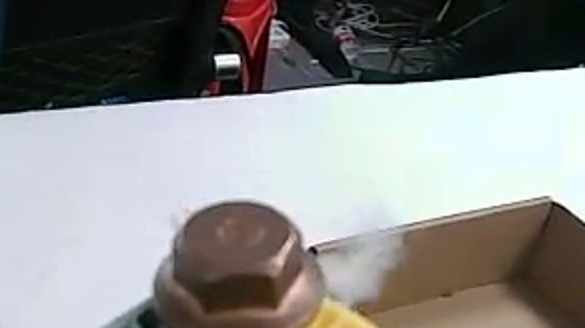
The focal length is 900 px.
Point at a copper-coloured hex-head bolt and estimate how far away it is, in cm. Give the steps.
Position in the image: (239, 281)
Endpoints: (173, 247), (315, 313)
Size in pixels = √((315 - 173)² + (313 - 247)²) = 157 px
Real size ≈ 2.0 cm
Depth = focal length × real size / size in pixels = 900 × 2.0 / 157 = 11.5 cm
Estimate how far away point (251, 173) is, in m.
0.561
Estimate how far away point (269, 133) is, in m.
0.606
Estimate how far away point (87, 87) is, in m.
0.878
